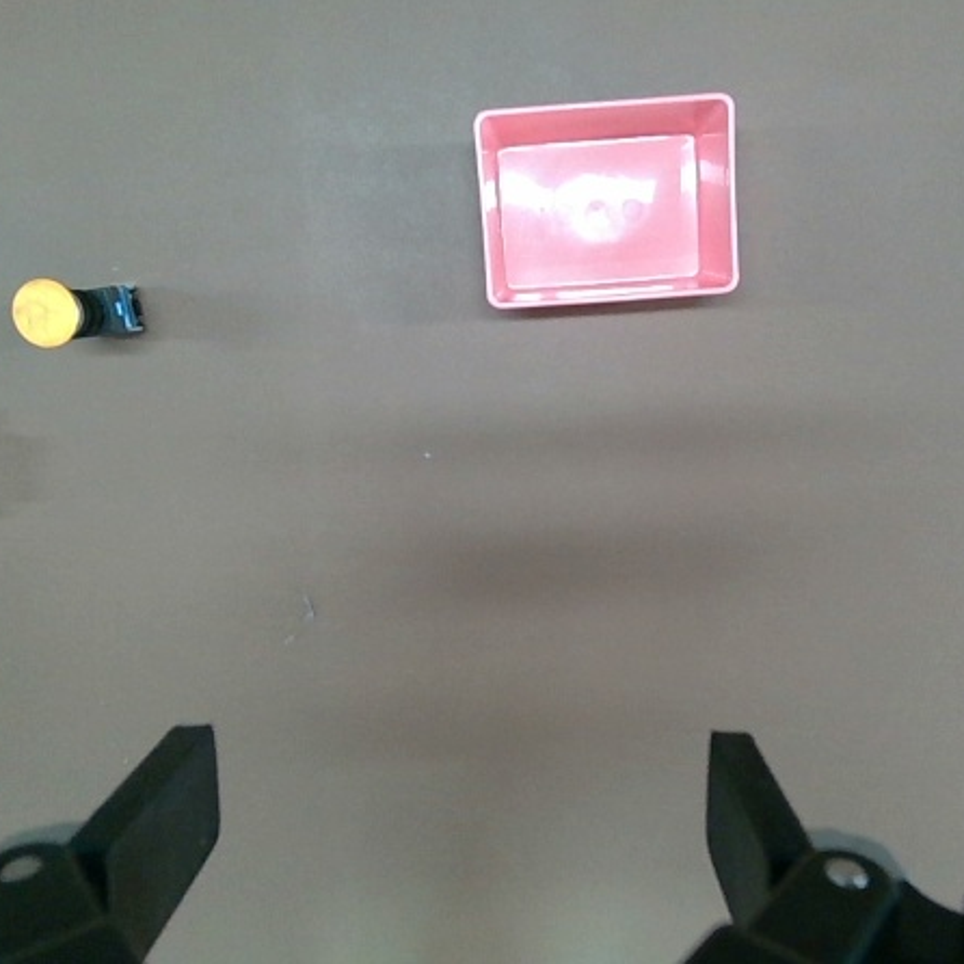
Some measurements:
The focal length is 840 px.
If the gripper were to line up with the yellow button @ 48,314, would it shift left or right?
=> Left.
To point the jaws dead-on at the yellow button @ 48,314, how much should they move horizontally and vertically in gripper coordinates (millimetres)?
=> Left 260 mm and up 100 mm.
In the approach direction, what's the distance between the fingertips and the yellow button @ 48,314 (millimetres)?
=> 328 mm.
